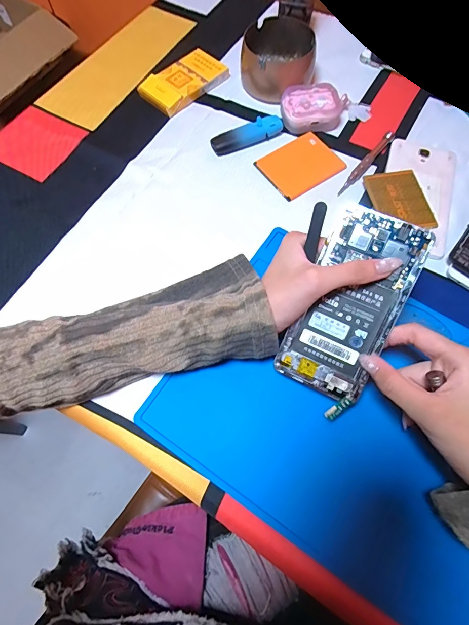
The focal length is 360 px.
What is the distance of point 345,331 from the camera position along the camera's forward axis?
0.913 feet

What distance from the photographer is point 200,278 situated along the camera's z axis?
33.1cm

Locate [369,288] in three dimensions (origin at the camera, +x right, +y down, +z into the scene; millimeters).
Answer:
(102, -18, 272)

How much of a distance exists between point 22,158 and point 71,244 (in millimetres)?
130

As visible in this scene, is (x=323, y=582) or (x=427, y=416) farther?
(x=323, y=582)

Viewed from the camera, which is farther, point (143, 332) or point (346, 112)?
point (346, 112)

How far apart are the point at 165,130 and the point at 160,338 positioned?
27.6cm

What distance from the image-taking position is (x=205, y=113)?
432 millimetres

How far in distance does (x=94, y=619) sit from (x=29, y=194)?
0.431m

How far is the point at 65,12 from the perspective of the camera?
0.923 meters

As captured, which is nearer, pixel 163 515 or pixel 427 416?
pixel 427 416

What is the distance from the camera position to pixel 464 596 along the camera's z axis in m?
0.245

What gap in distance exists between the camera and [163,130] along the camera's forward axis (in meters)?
0.420

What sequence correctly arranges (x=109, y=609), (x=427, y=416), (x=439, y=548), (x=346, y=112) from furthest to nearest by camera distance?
(x=346, y=112), (x=109, y=609), (x=439, y=548), (x=427, y=416)

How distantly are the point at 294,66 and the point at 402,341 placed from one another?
1.126 feet

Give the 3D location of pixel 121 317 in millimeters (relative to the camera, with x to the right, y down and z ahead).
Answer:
(-87, 4, 276)

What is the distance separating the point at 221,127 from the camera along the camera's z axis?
425 mm

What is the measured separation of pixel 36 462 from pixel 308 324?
103.6 centimetres

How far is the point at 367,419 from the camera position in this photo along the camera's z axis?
292 mm

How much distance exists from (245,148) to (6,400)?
1.116 feet

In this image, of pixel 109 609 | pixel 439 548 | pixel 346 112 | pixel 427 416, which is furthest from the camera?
pixel 346 112

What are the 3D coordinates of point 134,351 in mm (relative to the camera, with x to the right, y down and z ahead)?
(-76, 30, 273)

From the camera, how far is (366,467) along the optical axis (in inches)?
11.13
